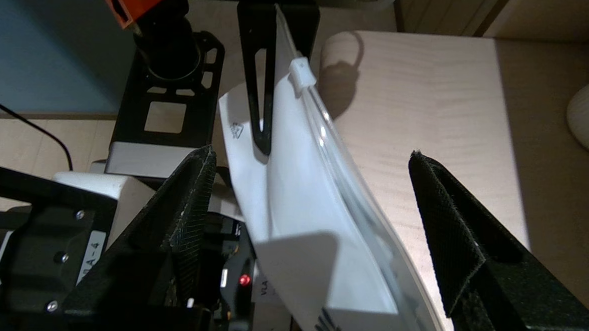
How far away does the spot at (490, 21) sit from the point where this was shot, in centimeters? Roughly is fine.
About 38 cm.

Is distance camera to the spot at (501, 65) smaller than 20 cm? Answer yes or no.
No

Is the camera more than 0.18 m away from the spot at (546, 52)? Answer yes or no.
Yes

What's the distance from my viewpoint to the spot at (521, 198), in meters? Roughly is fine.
I'd say 0.33 m.

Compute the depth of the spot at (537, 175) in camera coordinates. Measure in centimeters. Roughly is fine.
34 cm.

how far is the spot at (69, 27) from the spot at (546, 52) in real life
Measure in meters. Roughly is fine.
It's about 1.03 m.

